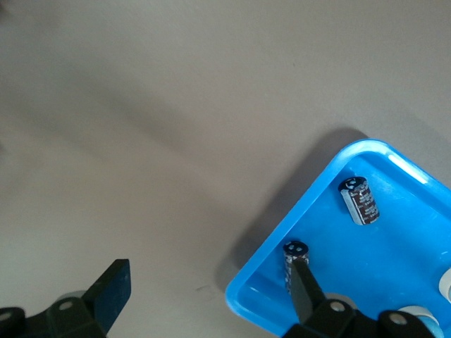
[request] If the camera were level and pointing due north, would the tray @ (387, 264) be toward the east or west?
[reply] East
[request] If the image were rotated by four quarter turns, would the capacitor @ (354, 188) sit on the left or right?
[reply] Right
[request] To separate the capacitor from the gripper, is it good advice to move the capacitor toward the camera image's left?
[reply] No
